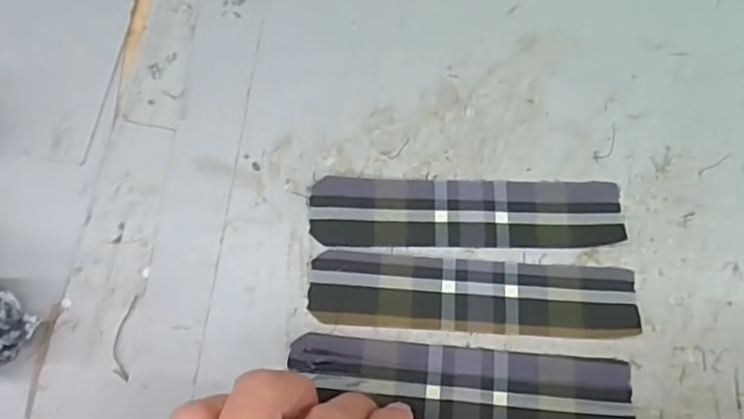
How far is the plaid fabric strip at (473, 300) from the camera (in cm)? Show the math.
Opposite edges: (308, 285), (635, 304)
Real span: about 14.3 cm
Span in the image = sqrt((635 - 308)^2 + (304 - 285)^2) = 328 px
Focal length: about 620 px
Distance = focal length * real span / span in the image = 620 * 14.3 / 328 = 27.0 cm
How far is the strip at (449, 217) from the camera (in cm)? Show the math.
Opposite edges: (308, 211), (622, 215)
Real span: about 14.3 cm
Span in the image = sqrt((622 - 308)^2 + (215 - 211)^2) = 314 px
Distance = focal length * real span / span in the image = 620 * 14.3 / 314 = 28.2 cm
